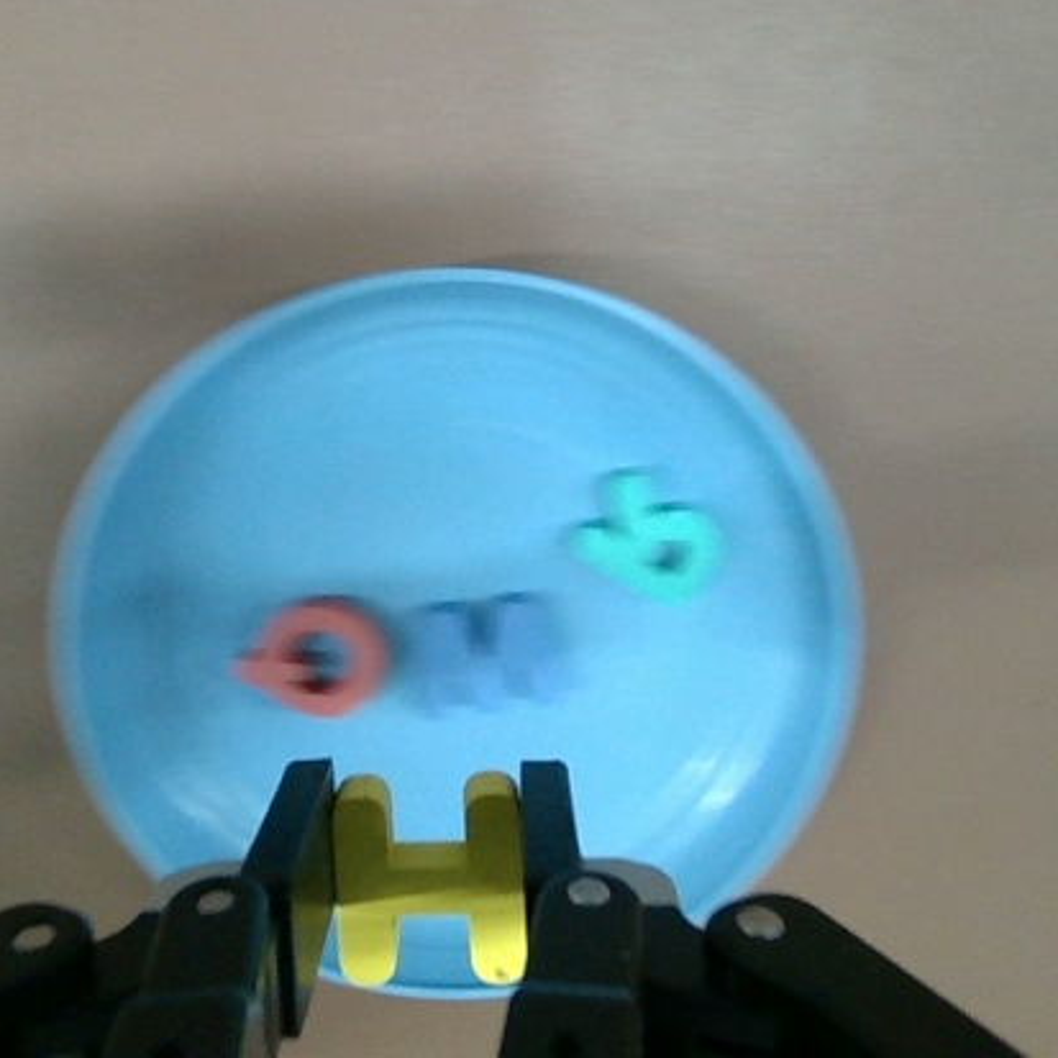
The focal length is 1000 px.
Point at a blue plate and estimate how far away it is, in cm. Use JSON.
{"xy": [403, 441], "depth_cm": 25.6}
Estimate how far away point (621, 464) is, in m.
0.258
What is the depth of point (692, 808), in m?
0.275
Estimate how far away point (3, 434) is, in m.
0.258
